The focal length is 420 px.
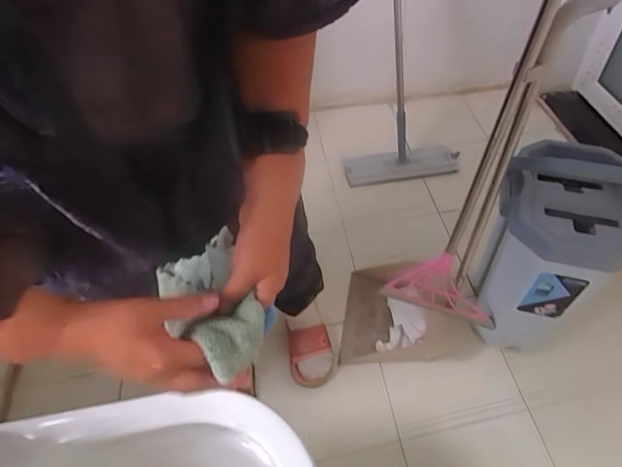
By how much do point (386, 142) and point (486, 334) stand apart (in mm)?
695

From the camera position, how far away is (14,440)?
59.9 cm

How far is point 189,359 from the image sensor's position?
36.3 centimetres

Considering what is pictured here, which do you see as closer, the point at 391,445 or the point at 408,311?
the point at 391,445

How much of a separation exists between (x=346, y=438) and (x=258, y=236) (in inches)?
27.20

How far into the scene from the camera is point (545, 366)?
100.2 centimetres

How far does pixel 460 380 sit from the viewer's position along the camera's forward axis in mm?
967

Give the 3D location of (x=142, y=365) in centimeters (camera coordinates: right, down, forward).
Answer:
(-13.1, 10.4, 34.5)

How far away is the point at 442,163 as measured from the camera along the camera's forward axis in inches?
54.21

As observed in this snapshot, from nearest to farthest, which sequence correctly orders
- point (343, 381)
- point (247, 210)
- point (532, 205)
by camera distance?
point (247, 210) → point (532, 205) → point (343, 381)

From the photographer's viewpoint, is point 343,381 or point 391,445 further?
point 343,381

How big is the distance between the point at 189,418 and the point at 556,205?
26.69 inches

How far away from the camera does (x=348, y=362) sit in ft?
3.326

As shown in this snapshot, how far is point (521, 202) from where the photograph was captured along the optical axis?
697 millimetres

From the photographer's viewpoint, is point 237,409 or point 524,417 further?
point 524,417

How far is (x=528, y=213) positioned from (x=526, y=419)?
50.4cm

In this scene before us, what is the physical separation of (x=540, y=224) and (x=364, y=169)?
0.755 m

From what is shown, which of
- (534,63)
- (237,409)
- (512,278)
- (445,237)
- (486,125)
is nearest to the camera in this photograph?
(534,63)

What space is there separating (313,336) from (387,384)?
0.204m

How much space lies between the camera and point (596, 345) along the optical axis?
3.244 ft

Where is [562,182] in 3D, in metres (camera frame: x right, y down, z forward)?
(0.483, -0.098, 0.755)

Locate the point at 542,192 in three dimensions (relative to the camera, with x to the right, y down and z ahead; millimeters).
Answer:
(426, -75, 727)

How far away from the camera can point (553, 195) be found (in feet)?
2.362
